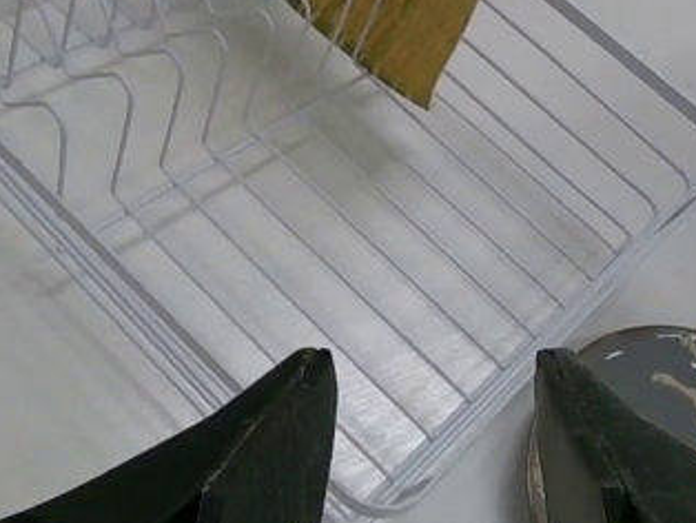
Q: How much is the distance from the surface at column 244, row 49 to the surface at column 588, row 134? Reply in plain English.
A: About 24cm, straight-line.
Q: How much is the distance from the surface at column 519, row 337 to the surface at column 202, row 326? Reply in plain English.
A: About 18cm, straight-line.
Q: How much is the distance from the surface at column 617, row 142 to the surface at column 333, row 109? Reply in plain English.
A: About 20cm, straight-line.
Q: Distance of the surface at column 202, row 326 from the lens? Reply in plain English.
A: Roughly 46cm from the viewpoint.
